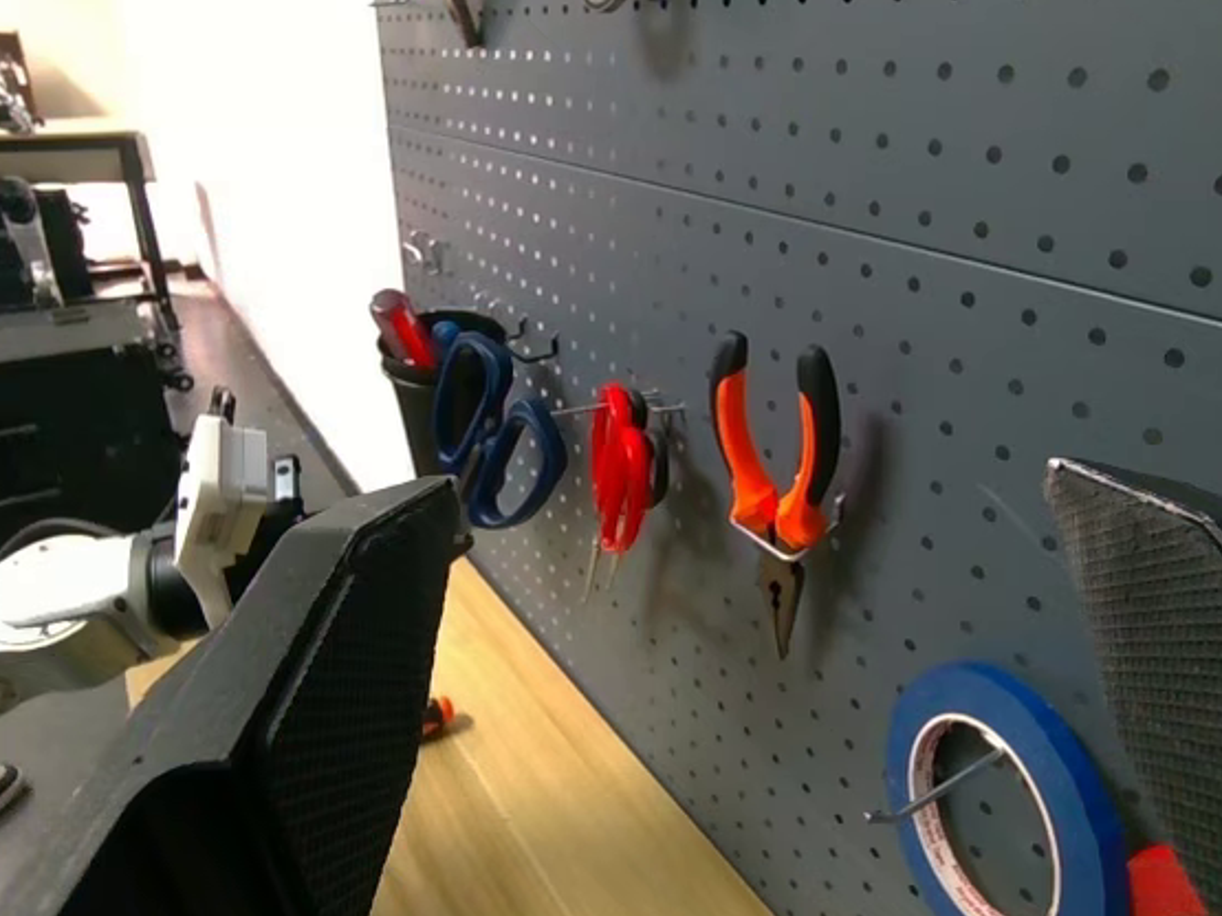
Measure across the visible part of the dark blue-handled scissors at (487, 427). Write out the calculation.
Actual span ≈ 7.1 cm
Opposite edges: (438, 454), (539, 401)
Apparent span = √((539 - 438)² + (454 - 401)²) = 114 px
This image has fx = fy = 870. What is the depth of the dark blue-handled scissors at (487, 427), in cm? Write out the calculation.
Depth = focal length × actual span / apparent span = 870 × 7.1 / 114 = 54.2 cm
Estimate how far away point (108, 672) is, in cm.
40.8
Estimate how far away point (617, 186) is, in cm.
44.0
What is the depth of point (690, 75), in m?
0.371
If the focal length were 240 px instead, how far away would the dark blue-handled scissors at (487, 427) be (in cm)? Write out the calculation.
Depth = focal length × actual span / apparent span = 240 × 7.1 / 114 = 14.9 cm
